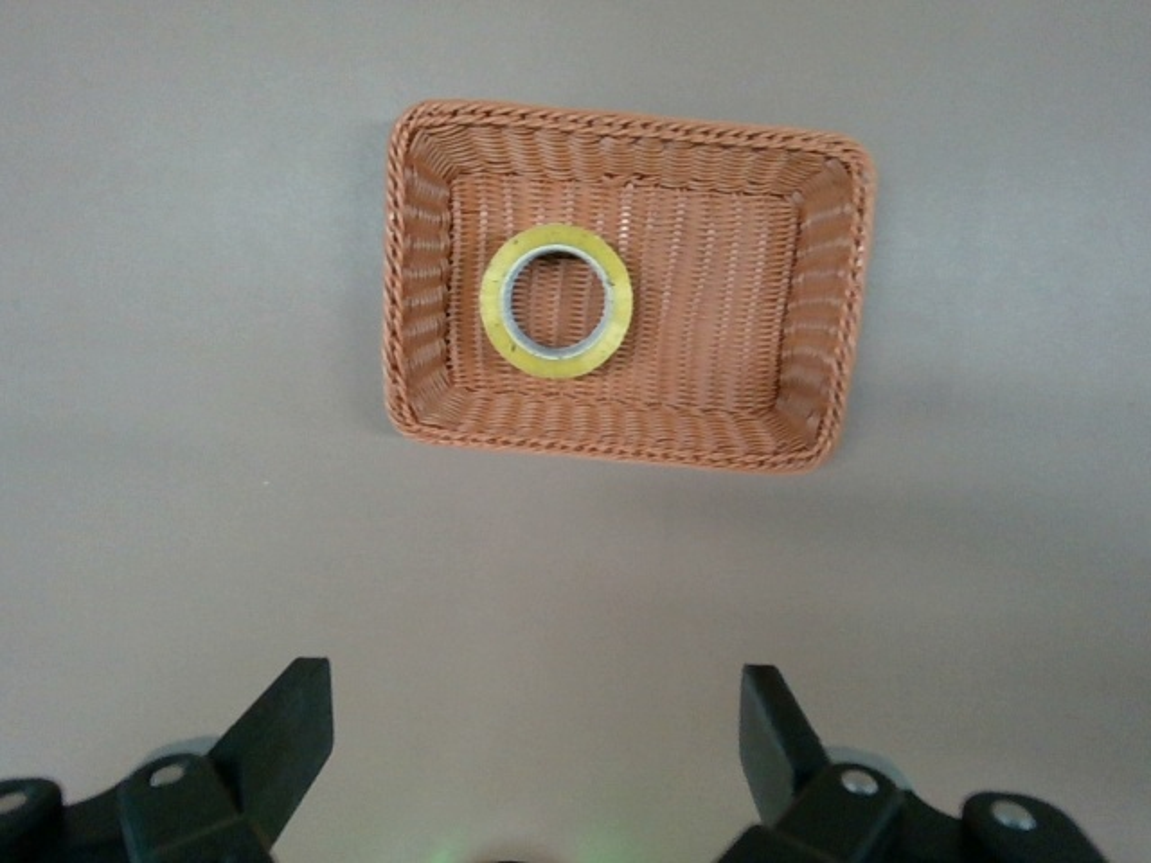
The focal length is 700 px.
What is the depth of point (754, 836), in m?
0.087
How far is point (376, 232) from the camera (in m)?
0.556
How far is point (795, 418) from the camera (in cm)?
55.2
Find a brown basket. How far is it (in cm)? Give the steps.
Location: (738, 225)
Edges: (385, 265), (860, 307)
Size in the image = sqrt((860 - 385)**2 + (307 - 265)**2) = 477 px
Actual size ~ 34.3 cm
Depth = focal length * actual size / size in the image = 700 * 34.3 / 477 = 50.3 cm
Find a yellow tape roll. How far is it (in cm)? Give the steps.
Location: (581, 358)
Edges: (556, 225), (556, 378)
Size in the image = 378 - 225 = 153 px
Actual size ~ 11.0 cm
Depth = focal length * actual size / size in the image = 700 * 11.0 / 153 = 50.3 cm
